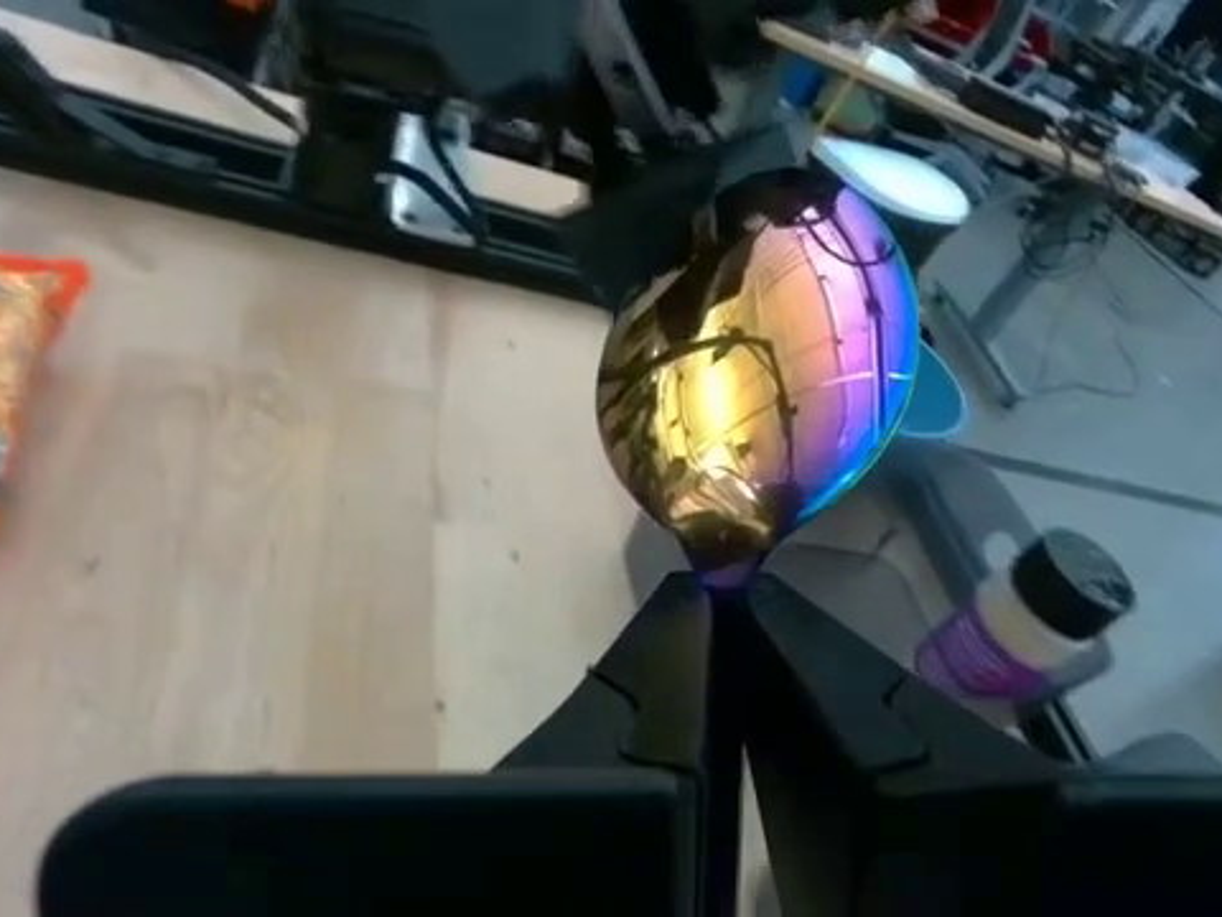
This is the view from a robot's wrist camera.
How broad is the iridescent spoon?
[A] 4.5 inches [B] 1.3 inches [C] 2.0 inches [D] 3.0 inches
[C]
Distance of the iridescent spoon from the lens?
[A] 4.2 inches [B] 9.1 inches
[A]
